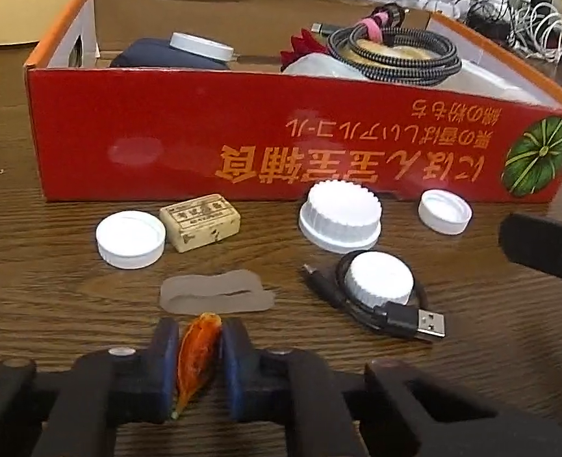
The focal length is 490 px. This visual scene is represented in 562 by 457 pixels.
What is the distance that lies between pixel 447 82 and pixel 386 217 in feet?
0.37

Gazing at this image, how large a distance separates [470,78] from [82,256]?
0.25 metres

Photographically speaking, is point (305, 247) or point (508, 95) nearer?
point (305, 247)

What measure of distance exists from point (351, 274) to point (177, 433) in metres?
0.10

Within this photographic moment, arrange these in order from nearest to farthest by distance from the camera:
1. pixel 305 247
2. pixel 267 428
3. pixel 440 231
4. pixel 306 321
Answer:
pixel 267 428, pixel 306 321, pixel 305 247, pixel 440 231

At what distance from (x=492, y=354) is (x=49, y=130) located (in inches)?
8.65

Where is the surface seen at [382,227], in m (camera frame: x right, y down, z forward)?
(0.053, 0.000, 0.251)

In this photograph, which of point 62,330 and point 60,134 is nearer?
point 62,330

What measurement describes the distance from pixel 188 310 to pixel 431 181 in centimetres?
15.8

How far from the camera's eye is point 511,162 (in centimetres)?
27.1

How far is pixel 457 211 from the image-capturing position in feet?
0.86

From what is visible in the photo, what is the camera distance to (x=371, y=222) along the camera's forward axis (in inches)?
8.94

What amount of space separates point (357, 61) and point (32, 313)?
227mm

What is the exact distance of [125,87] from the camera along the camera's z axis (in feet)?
0.63

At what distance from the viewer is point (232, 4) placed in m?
0.39

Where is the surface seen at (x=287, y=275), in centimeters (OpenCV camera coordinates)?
(0.3, 2.1, 21.2)

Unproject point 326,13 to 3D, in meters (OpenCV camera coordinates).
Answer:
(0.047, -0.195, 0.415)

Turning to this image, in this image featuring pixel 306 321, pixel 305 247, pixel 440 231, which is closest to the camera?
pixel 306 321

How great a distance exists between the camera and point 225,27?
0.40 metres

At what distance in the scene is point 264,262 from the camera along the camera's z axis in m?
0.21

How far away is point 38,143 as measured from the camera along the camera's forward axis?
200 mm

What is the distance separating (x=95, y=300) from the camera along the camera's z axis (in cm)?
18.1

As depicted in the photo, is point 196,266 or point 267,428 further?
point 196,266
